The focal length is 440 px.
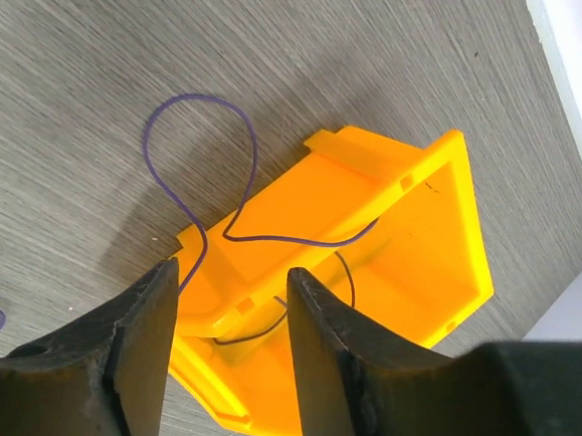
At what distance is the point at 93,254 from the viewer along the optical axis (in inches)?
8.45

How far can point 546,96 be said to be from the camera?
357 mm

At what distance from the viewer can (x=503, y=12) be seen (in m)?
0.298

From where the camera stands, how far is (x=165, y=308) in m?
0.119

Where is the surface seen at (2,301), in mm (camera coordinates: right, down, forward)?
(-143, 42, 199)

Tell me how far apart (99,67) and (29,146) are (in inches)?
1.83

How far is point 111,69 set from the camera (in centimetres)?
18.7

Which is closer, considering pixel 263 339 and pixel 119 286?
pixel 119 286

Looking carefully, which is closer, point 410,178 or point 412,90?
point 410,178

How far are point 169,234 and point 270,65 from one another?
105mm

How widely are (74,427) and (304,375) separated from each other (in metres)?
0.062

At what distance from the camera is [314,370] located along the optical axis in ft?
0.308

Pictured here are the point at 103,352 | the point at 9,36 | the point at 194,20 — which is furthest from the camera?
the point at 194,20

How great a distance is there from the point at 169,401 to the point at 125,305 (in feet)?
0.699

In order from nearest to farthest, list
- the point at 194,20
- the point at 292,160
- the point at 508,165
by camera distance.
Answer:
1. the point at 194,20
2. the point at 292,160
3. the point at 508,165

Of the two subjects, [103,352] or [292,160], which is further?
[292,160]

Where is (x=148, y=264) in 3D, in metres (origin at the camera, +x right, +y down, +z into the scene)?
(-0.079, 0.026, 0.233)

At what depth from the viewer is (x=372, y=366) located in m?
0.062

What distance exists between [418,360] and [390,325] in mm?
209

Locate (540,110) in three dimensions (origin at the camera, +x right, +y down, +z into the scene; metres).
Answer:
(0.190, -0.083, 0.359)

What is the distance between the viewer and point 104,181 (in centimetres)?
20.3

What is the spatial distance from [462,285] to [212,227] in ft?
0.498

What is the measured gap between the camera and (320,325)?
0.297 ft
